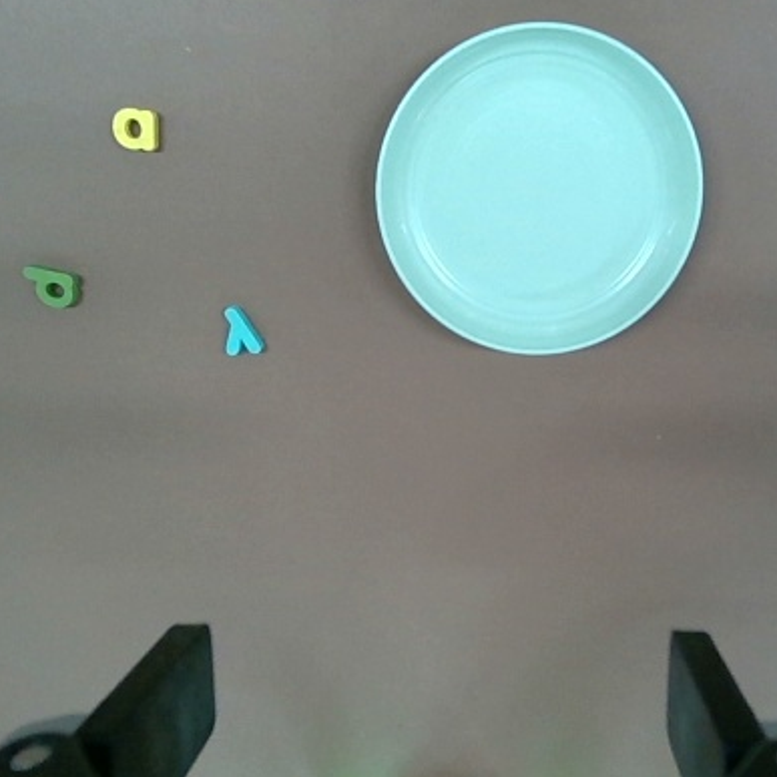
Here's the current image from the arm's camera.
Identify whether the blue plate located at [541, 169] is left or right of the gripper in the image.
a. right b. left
a.
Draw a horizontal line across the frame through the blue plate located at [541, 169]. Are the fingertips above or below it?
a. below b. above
a.
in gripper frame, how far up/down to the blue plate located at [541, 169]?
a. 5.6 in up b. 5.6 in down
a.
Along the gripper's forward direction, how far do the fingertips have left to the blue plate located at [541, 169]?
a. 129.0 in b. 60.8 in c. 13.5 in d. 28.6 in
c.
